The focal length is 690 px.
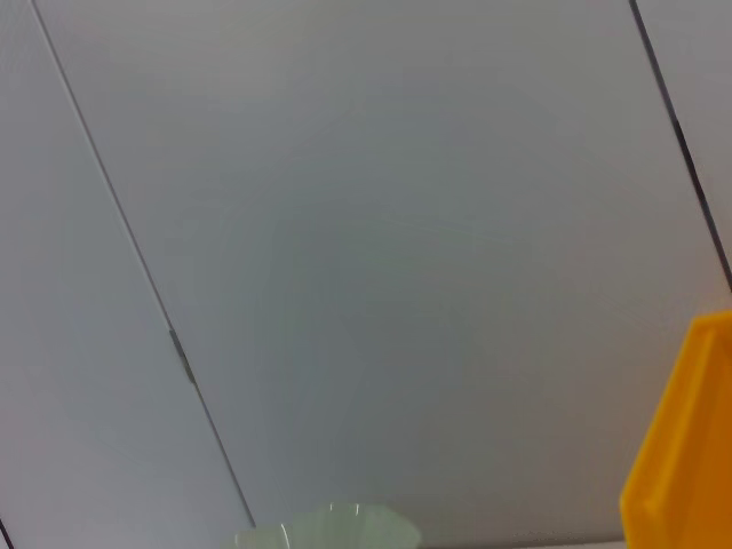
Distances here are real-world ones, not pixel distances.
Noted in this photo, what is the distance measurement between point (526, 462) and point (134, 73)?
1.253 ft

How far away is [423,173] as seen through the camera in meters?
0.42

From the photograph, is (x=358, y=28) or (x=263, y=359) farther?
(x=263, y=359)

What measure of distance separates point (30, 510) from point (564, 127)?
694 mm

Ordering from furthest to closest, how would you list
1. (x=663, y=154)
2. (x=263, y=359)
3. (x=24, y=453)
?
(x=24, y=453), (x=263, y=359), (x=663, y=154)

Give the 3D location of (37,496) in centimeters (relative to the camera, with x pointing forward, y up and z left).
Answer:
(73.9, -23.4, 35.6)

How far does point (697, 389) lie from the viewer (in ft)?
0.94

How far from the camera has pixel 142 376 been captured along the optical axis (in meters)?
0.59

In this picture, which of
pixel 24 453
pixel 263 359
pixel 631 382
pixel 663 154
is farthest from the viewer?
pixel 24 453

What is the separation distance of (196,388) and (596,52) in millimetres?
391

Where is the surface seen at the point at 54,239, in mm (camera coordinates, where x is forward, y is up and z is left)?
(601, 31, 274)

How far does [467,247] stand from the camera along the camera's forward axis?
41.8 cm

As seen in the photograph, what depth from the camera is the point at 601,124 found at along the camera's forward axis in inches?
14.32

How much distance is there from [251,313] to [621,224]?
269 millimetres

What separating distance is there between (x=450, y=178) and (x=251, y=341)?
20.7 cm

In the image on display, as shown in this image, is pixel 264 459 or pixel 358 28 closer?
pixel 358 28

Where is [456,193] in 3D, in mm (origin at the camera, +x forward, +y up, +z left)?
(411, 49, -50)

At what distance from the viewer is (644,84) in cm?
34.9

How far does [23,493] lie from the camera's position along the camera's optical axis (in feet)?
2.47

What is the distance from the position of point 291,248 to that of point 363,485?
18.2 centimetres

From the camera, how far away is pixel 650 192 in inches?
14.26

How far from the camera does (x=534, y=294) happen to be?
407 mm

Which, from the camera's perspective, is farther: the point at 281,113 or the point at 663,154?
the point at 281,113
